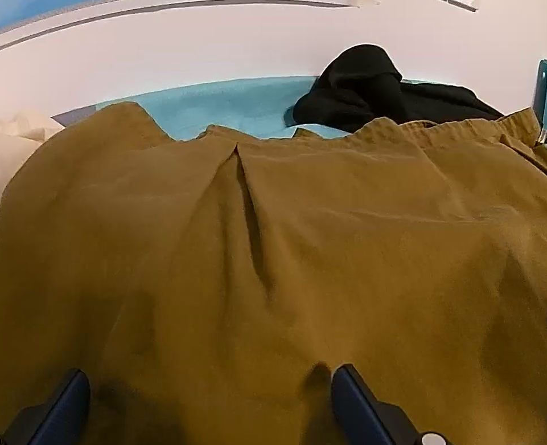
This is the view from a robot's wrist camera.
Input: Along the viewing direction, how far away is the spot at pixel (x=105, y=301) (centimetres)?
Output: 11.7 cm
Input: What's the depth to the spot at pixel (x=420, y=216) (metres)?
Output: 0.186 m
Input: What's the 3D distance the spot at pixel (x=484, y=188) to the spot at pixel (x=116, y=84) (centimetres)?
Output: 34.0 cm
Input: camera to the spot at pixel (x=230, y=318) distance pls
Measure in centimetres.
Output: 12.4 cm
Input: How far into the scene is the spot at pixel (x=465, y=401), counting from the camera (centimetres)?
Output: 10.9 cm
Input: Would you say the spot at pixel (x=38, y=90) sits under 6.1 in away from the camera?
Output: no
